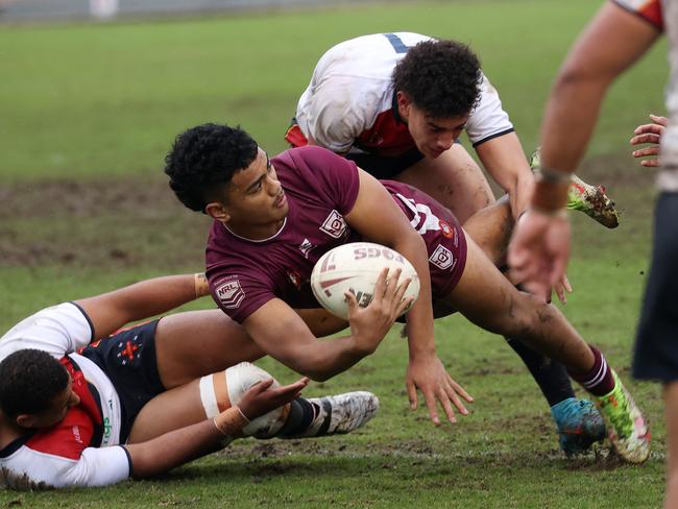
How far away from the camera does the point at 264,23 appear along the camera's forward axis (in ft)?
248

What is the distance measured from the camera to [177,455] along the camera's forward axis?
1115 centimetres

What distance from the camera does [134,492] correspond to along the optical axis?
1090 centimetres

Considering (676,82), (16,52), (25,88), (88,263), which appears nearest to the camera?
(676,82)

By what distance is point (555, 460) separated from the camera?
463 inches

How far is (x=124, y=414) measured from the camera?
11727 mm

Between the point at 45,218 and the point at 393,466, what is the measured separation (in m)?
15.5

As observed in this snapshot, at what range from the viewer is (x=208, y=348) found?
11.8 m

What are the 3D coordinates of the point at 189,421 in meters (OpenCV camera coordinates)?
(-0.70, 0.78, 11.60)

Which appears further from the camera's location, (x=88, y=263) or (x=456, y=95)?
(x=88, y=263)

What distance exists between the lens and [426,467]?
38.1ft

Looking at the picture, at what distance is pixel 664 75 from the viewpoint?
140 ft

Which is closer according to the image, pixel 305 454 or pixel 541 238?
pixel 541 238

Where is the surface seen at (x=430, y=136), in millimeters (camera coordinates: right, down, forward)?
(435, -564, 11898)

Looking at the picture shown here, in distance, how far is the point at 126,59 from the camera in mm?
57375

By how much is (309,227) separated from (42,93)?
37.8 meters

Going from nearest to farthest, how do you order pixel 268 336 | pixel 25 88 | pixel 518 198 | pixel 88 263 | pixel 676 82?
pixel 676 82, pixel 268 336, pixel 518 198, pixel 88 263, pixel 25 88

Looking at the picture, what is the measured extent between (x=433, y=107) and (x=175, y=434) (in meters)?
1.95

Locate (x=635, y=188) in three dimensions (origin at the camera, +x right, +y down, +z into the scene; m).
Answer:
(3.16, -0.71, 26.61)

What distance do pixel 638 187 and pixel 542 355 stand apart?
48.9 feet

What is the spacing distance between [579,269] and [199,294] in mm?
8858

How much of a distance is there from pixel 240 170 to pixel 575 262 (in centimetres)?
1147

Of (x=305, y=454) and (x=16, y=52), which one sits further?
(x=16, y=52)
